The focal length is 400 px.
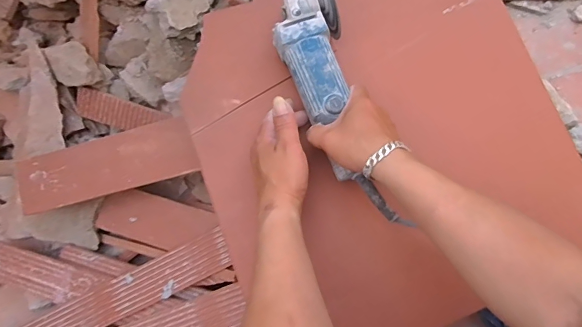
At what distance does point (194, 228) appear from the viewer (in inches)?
24.50

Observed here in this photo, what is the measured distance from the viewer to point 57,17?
770mm

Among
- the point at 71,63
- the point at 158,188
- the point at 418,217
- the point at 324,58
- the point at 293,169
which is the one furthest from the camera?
the point at 158,188

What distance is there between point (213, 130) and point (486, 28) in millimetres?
424

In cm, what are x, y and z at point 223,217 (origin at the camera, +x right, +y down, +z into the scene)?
(-7.9, 6.6, 52.2)

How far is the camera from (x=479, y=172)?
0.528m

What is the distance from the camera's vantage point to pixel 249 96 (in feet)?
1.785

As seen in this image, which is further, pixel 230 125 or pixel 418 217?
pixel 230 125

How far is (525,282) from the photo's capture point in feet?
1.020

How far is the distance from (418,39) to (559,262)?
14.65 inches

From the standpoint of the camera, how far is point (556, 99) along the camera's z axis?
67.9 cm

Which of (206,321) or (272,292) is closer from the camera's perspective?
(272,292)

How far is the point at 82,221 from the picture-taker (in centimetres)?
66.5

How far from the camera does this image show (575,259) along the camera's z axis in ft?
0.976

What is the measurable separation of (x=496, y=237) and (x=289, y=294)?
183mm

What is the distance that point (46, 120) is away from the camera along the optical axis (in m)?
0.665

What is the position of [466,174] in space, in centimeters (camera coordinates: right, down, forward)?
(24.5, 1.5, 53.3)

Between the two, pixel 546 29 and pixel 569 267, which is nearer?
pixel 569 267

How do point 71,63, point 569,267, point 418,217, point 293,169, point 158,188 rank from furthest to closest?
point 158,188 > point 71,63 > point 293,169 > point 418,217 > point 569,267

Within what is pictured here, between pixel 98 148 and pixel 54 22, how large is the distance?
0.331 meters

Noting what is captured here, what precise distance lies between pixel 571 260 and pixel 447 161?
10.00 inches

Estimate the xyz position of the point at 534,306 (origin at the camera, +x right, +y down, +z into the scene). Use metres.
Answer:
(0.196, 0.116, 0.305)

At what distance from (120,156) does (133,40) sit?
190mm
